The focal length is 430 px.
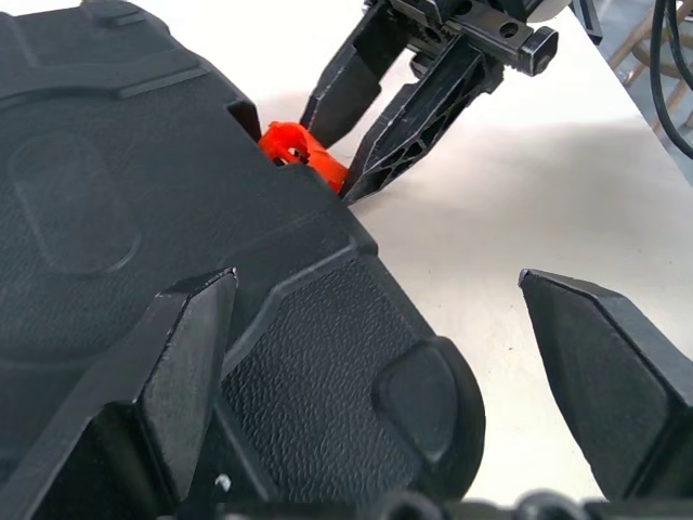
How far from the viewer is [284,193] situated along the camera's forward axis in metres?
0.14

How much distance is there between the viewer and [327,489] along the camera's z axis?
9.7 cm

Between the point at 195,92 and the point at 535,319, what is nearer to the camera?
the point at 535,319

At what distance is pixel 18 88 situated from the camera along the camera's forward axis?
0.14 metres

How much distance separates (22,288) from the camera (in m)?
0.10

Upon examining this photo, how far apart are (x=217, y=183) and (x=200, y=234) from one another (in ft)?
0.07

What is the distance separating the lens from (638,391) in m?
0.07

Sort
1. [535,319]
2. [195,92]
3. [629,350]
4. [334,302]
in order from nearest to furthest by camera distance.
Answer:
1. [629,350]
2. [535,319]
3. [334,302]
4. [195,92]

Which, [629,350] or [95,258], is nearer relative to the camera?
[629,350]

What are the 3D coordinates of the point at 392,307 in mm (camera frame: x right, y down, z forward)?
(13, 13, 125)

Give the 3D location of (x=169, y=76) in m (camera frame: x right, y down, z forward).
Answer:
(-0.066, -0.069, 0.157)

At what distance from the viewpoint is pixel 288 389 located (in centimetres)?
10.7

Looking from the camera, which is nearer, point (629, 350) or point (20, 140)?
point (629, 350)

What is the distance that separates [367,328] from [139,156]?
8.9 cm

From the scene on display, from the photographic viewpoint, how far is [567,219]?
20.6 centimetres

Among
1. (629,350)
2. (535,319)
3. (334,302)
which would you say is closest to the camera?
(629,350)

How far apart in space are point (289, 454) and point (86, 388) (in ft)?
0.17

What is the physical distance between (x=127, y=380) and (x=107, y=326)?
5.0 centimetres

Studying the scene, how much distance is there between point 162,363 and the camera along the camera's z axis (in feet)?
0.21

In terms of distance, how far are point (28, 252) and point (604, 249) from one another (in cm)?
22.0

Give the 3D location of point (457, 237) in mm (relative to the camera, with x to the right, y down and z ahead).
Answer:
(49, -11, 191)

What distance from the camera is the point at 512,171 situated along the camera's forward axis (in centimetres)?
21.9
